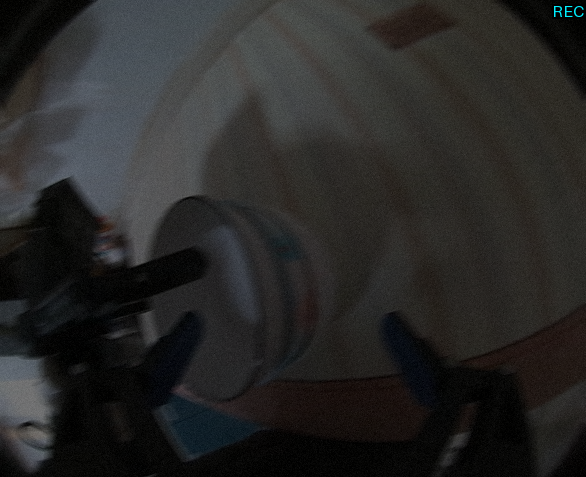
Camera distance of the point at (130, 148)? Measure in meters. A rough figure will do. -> Roughly 0.39m.
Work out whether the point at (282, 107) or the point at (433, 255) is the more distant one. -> The point at (282, 107).
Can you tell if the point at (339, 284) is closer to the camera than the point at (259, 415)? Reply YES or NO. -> YES.
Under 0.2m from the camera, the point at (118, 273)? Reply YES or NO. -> YES.
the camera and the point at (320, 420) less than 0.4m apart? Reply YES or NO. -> YES.
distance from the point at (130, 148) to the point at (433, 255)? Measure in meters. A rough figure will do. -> Roughly 0.58m.
